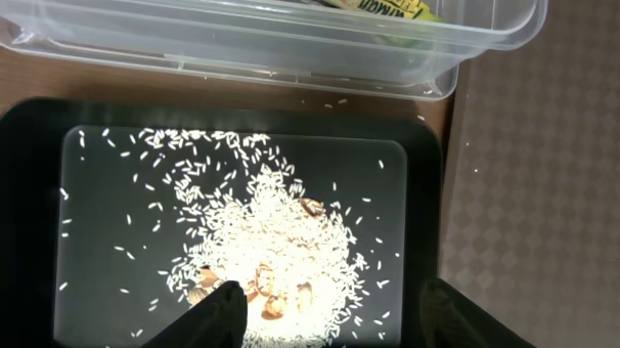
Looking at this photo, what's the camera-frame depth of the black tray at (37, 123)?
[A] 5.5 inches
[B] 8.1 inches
B
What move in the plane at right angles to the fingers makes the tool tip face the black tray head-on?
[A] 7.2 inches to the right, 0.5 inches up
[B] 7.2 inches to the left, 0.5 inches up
B
